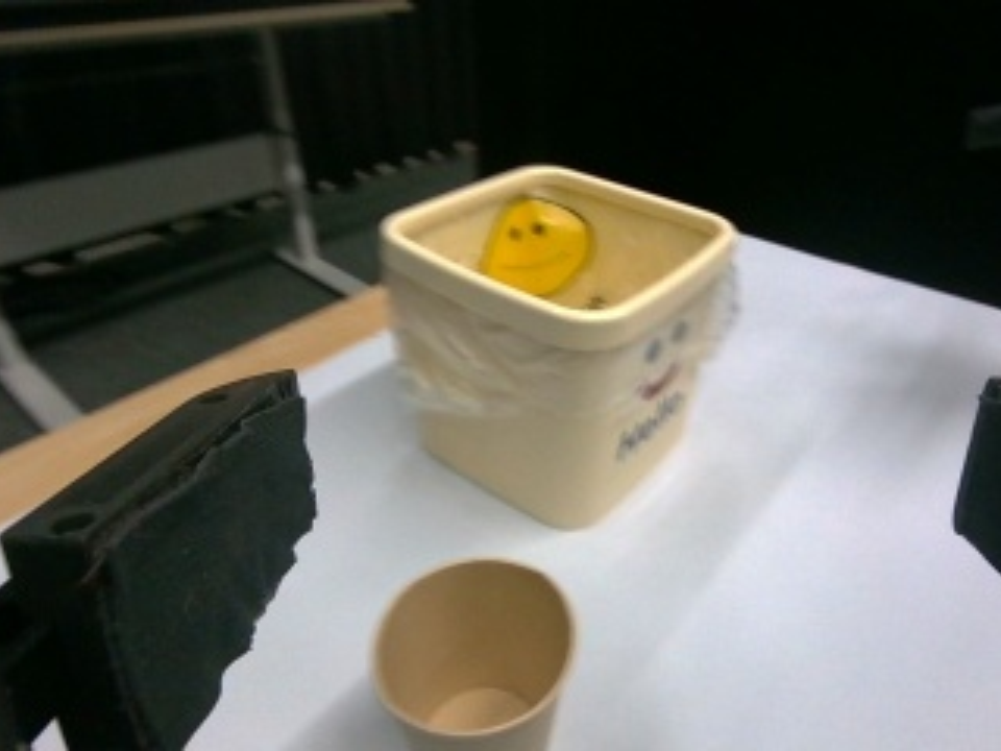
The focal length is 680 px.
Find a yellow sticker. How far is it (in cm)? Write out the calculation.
Pixel: (539, 242)
Endpoints: (494, 225), (581, 268)
Size in pixels = sqrt((581 - 494)^2 + (268 - 225)^2) = 97 px
Real size ≈ 6.6 cm
Depth = focal length * real size / size in pixels = 680 * 6.6 / 97 = 46.3 cm
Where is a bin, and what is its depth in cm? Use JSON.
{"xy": [548, 380], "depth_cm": 33.3}
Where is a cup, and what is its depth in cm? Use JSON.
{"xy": [473, 636], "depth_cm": 29.1}
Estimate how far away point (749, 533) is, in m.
0.397
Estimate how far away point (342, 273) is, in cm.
203.3
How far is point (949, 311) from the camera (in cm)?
63.0
